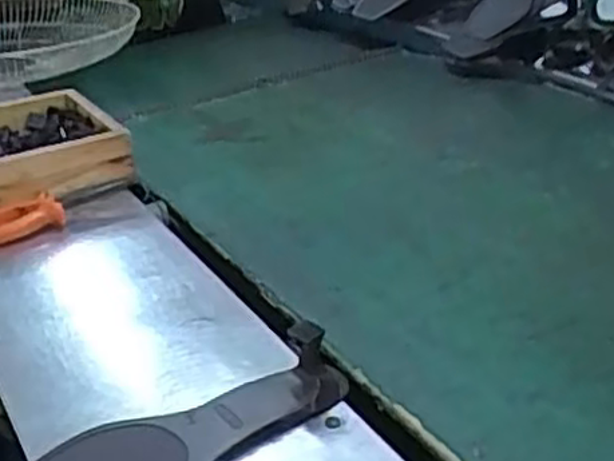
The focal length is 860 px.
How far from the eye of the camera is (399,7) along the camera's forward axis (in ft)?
4.77

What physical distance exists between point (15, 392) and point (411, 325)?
30.6 centimetres

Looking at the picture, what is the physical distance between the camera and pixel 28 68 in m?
1.36

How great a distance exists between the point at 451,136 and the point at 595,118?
191 mm

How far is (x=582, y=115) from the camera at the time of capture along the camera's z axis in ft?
3.50

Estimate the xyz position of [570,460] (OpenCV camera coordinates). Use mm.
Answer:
(166, 145, 541)

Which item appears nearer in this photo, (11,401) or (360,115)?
(11,401)

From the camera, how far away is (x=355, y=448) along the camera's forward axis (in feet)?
1.76

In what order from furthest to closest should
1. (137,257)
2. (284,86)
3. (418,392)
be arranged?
(284,86) > (137,257) > (418,392)

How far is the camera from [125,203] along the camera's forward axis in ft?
2.90

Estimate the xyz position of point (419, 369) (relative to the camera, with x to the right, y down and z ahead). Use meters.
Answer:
(0.084, 0.104, 0.641)

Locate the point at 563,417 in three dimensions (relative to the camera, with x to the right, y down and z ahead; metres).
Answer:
(0.173, 0.126, 0.579)

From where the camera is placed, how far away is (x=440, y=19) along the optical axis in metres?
1.53

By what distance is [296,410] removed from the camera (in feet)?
1.84

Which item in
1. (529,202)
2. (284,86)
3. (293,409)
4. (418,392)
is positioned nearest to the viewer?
(293,409)

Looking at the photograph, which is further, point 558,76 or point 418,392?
point 558,76

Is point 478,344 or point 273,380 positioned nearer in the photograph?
point 273,380

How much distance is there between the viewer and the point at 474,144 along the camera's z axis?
99.5cm

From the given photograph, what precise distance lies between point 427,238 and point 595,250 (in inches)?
6.00

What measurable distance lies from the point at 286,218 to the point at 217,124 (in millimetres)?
357

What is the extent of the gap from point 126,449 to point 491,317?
308 millimetres

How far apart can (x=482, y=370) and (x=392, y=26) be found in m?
0.95

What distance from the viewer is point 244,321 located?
67.1 cm
